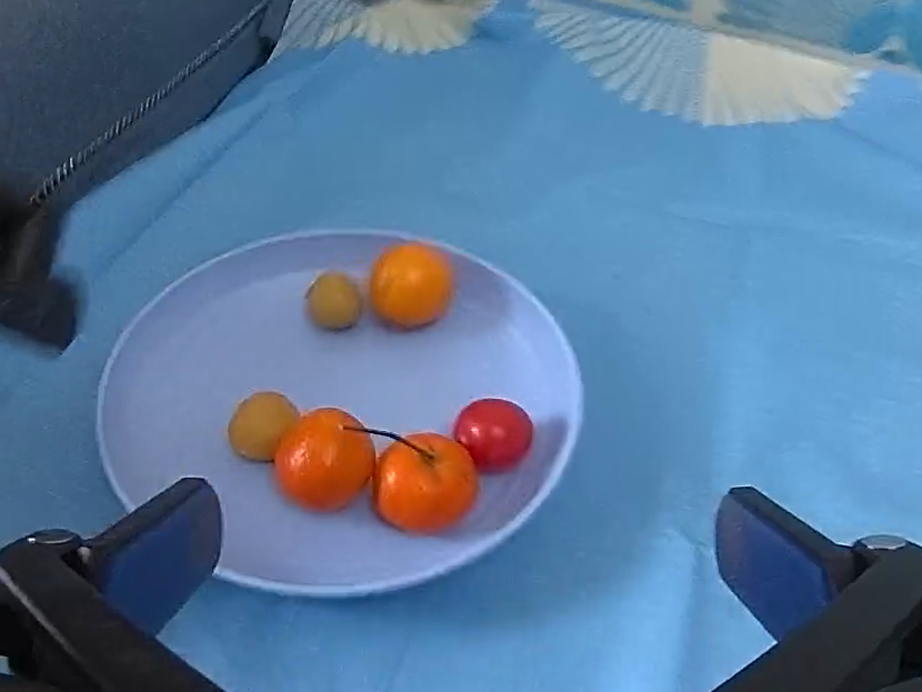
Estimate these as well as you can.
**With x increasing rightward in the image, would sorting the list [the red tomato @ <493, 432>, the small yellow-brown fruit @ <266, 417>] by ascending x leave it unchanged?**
No.

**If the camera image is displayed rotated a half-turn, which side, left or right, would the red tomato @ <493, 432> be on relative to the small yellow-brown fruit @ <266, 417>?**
Left.

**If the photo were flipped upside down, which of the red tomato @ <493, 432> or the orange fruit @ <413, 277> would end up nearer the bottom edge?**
The orange fruit.

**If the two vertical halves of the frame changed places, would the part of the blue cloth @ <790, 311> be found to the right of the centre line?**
No.

